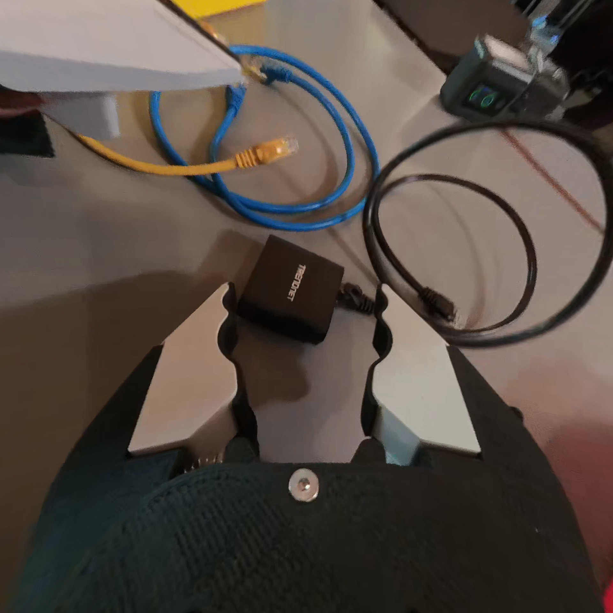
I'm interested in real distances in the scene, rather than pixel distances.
direct distance the spot at pixel <167, 343>–the spot at pixel <527, 417>: 0.246 m
distance from the spot at pixel <154, 306> to the spot at pixel <479, 25>: 0.597 m
the spot at pixel <154, 306>/the spot at pixel <144, 145> farther from lens: the spot at pixel <144, 145>
